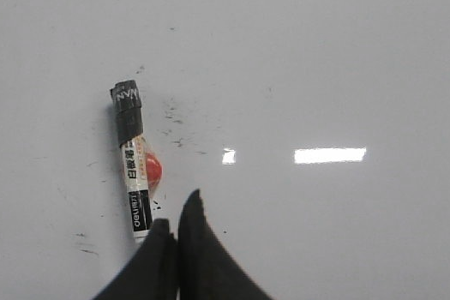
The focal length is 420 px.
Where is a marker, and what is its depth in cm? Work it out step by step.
Pixel: (124, 93)
Edge pixels: (123, 163), (145, 160)
Apparent size = sqrt((145 - 123)^2 + (163 - 160)^2) = 22 px
Actual size ≈ 1.6 cm
Distance from the camera = focal length * actual size / apparent size = 420 * 1.6 / 22 = 30.5 cm
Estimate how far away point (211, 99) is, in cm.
32.5
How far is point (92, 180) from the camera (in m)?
0.322
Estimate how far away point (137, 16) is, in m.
0.331
